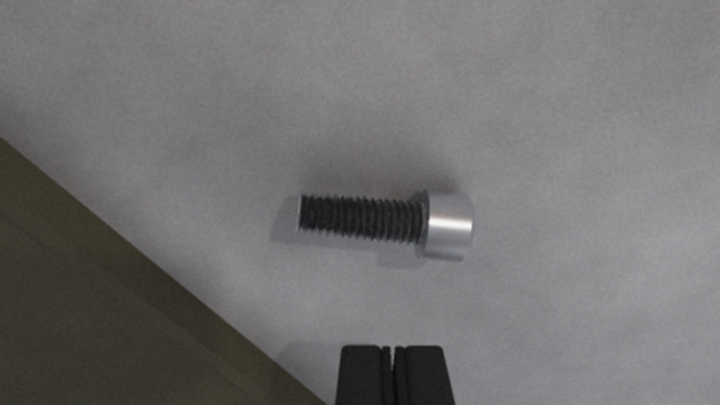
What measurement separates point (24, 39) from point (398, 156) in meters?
0.076

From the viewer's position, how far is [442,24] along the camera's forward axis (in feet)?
0.349

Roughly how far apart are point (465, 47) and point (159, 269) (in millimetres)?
92

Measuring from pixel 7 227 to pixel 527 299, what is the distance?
12.9cm

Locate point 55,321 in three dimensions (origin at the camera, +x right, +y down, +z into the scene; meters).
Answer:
(-0.081, 0.032, 0.155)

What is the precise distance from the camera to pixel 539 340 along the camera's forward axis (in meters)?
0.167

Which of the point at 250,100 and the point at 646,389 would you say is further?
the point at 646,389

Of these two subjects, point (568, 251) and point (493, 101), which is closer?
point (493, 101)

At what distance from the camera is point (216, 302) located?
155 millimetres

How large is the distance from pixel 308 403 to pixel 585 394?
0.088m

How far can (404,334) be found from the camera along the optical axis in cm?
16.5

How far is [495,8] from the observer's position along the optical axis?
0.343ft

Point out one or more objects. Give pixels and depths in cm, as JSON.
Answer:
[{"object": "bolt", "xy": [415, 223], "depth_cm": 12.3}]

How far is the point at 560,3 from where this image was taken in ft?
0.342

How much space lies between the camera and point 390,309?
0.518 feet

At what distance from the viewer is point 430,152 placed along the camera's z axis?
4.91 inches

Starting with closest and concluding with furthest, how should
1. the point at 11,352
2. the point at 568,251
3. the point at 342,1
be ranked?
the point at 342,1 → the point at 568,251 → the point at 11,352

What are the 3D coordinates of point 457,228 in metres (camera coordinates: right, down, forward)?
(0.020, 0.005, 0.120)
